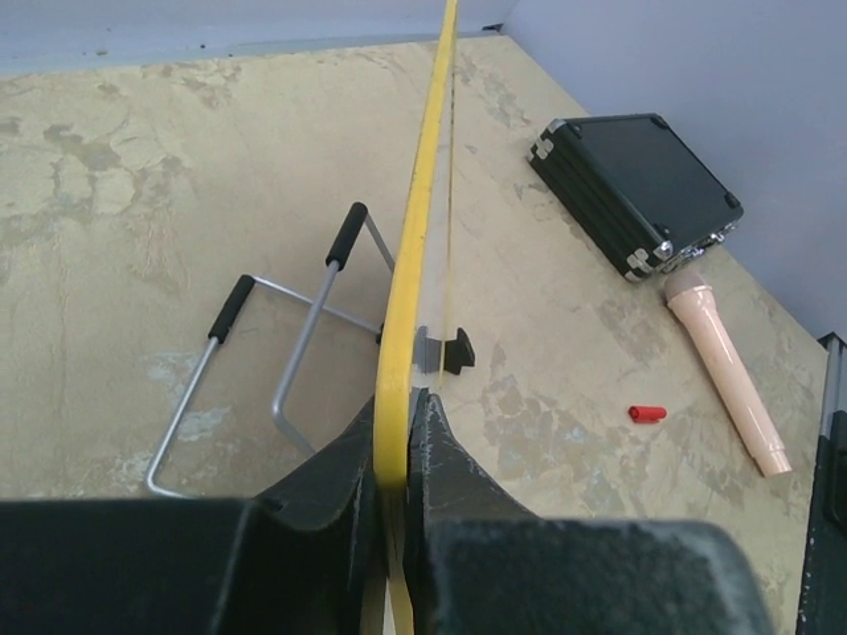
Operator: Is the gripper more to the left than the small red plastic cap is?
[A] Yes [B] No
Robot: [A] Yes
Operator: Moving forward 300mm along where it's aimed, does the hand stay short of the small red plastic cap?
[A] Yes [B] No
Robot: [B] No
